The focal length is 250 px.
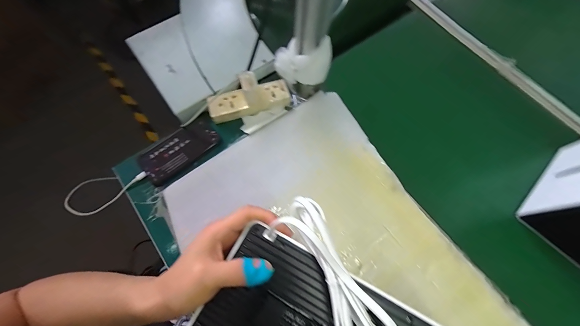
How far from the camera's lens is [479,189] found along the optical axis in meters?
0.675

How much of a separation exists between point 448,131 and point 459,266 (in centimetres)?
43.9

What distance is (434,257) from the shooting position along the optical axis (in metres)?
0.439

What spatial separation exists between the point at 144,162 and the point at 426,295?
22.34 inches

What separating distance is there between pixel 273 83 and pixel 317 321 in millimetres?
442

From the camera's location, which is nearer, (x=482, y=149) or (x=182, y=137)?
(x=182, y=137)

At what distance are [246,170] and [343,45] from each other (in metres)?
0.420

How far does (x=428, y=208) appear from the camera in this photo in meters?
0.718

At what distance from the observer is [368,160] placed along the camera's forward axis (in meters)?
0.506

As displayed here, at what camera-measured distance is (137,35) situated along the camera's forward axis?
0.580 m

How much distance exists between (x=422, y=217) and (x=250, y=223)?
0.349 m

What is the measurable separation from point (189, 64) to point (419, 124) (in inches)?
25.78

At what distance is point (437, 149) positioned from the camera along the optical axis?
0.745 meters

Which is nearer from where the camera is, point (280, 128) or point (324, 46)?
point (324, 46)

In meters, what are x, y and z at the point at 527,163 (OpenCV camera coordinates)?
(0.599, 0.002, 0.632)

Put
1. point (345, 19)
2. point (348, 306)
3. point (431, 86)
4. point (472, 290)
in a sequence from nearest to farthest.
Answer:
point (348, 306), point (472, 290), point (345, 19), point (431, 86)

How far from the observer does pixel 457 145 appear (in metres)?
0.726

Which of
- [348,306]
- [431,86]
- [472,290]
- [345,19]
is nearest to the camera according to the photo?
[348,306]

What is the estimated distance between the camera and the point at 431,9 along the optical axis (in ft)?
2.187

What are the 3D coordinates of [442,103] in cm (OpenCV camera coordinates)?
(44.2, -17.3, 73.0)

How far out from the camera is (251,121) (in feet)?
1.751

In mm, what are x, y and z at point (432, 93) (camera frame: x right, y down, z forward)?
(415, -204, 733)

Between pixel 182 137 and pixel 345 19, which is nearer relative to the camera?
pixel 182 137
